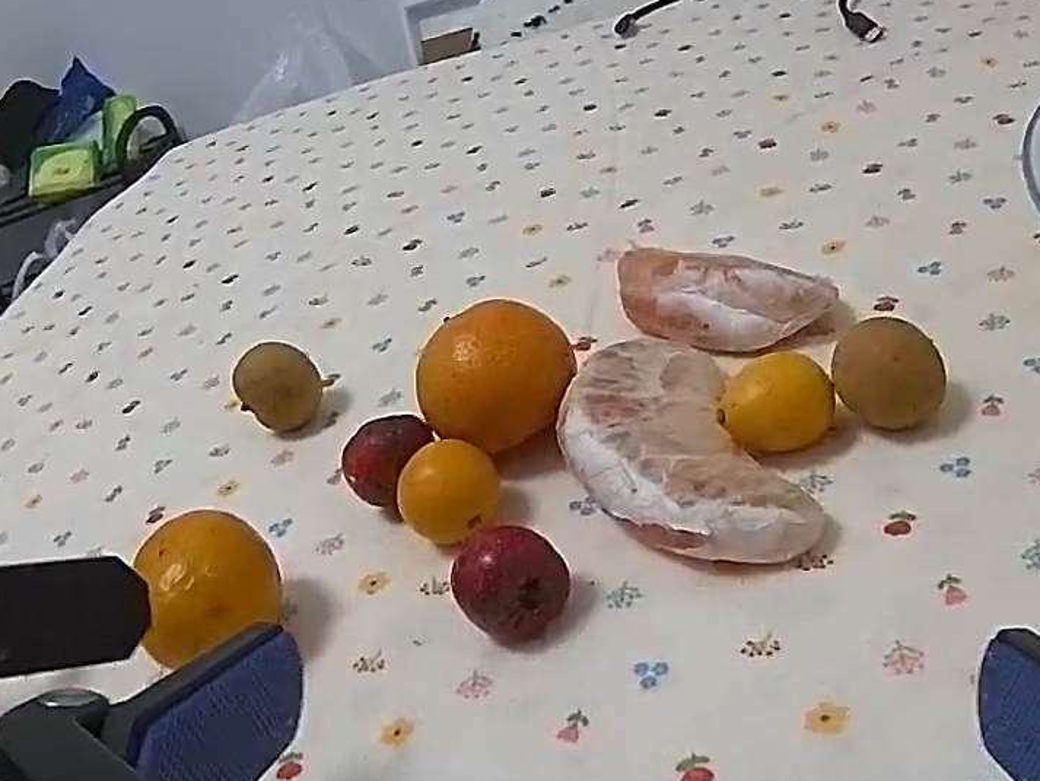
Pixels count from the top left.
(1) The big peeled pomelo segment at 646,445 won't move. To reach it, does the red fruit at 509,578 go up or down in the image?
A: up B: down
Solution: A
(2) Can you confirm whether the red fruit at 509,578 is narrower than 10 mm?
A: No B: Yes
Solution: A
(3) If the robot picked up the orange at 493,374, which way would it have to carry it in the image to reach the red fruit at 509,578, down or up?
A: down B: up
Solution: A
